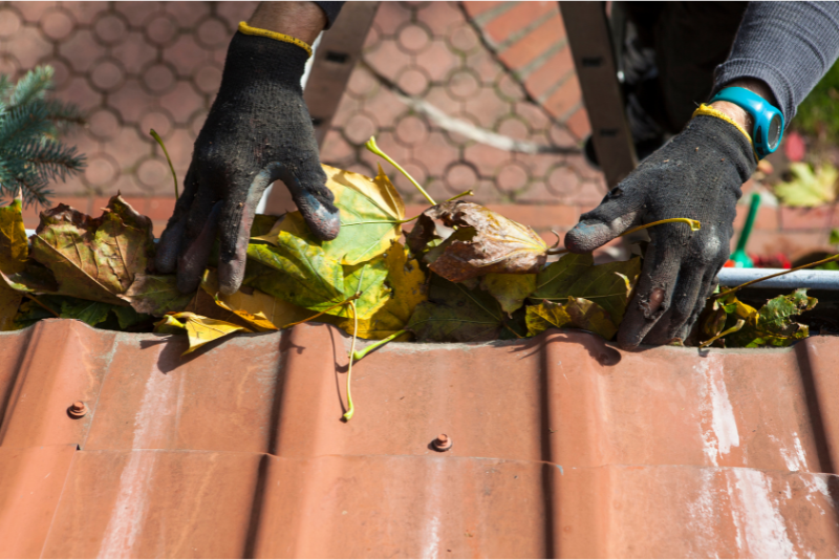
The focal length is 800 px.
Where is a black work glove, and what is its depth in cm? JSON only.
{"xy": [248, 163], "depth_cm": 64.9}
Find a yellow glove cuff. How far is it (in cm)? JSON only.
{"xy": [274, 36], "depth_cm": 69.5}
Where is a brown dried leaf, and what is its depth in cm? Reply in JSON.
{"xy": [482, 245], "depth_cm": 59.0}
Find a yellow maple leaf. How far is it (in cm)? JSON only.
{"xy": [357, 217], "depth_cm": 64.3}
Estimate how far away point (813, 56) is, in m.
0.714
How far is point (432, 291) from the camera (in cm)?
63.3
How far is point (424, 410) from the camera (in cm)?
57.8
